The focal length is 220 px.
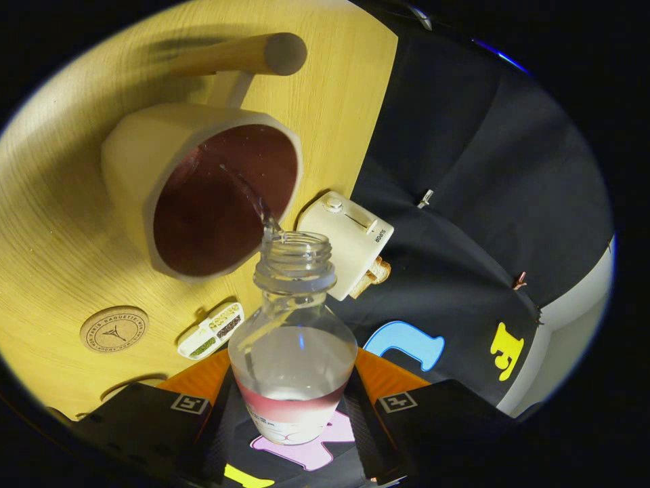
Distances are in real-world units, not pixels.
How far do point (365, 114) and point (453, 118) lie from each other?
2.173 feet

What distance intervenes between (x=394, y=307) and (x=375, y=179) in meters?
0.716

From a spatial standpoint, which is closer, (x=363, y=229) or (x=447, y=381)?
(x=447, y=381)

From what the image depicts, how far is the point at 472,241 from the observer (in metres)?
0.977

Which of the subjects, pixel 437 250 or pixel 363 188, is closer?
pixel 437 250

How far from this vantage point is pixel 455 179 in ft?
2.848

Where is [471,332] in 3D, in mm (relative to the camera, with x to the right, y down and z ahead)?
(631, 402, 705)

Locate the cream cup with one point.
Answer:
(141, 156)

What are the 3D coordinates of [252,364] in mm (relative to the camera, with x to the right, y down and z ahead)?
(-30, 60, 79)

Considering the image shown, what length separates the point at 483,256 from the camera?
3.066 feet

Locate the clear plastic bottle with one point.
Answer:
[293, 352]

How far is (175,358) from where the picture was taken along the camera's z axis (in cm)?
29.0

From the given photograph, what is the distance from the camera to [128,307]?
15.3cm

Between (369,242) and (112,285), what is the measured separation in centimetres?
36.8

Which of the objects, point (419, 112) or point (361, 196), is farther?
point (361, 196)

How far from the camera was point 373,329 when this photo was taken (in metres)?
0.669

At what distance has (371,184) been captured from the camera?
1.072 metres

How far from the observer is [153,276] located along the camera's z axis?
0.175 metres

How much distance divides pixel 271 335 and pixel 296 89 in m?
0.256
